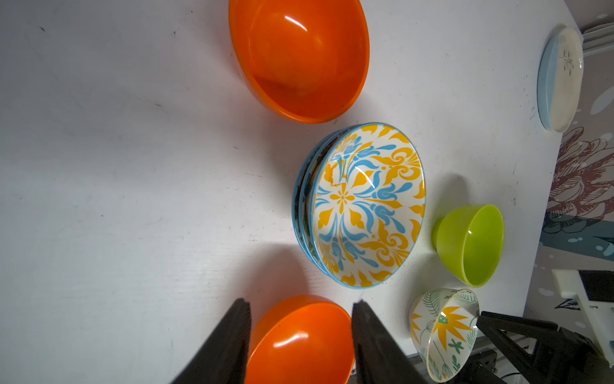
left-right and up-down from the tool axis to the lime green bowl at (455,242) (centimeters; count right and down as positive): (20, 10)
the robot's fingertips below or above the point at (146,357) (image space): above
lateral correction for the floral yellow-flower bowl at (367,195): right
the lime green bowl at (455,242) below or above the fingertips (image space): above
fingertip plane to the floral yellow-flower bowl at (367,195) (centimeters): 13
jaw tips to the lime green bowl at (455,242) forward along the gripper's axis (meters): 0.16
